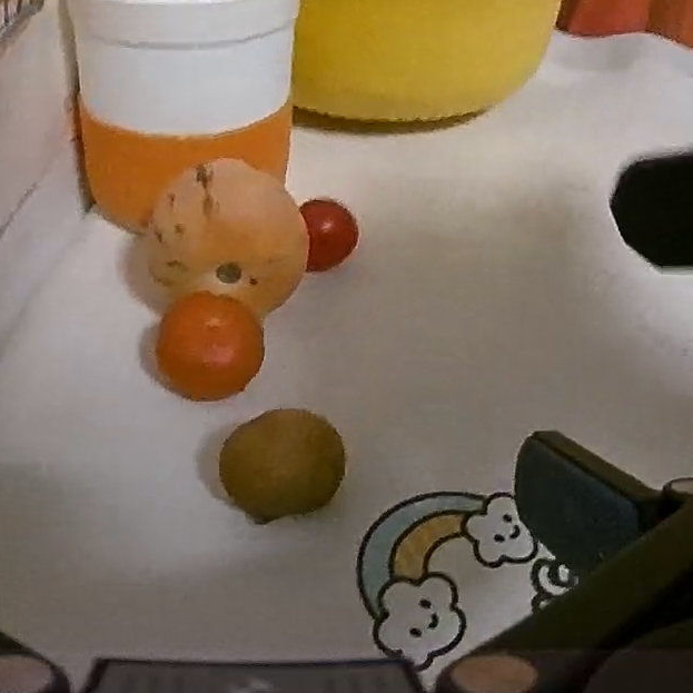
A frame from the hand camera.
[request] Grasp planning: width of the small orange at (x=210, y=342)? Tell me briefly.
[reply] Maybe 3.0 centimeters.
[request] Order the cherry tomato at (x=334, y=231) and the small orange at (x=210, y=342) by distance to the camera: which is closest? Tell me briefly.
[reply] Pretty sure it's the small orange.
[request] What is the direct line distance between the yellow bowl at (x=414, y=26) and the jar at (x=179, y=10)? Tell me briefly.
[reply] Around 11.3 centimeters.
[request] I'm trying to figure out if the yellow bowl or the jar is closer to the camera. Which? Tell me briefly.
[reply] The jar is closest.
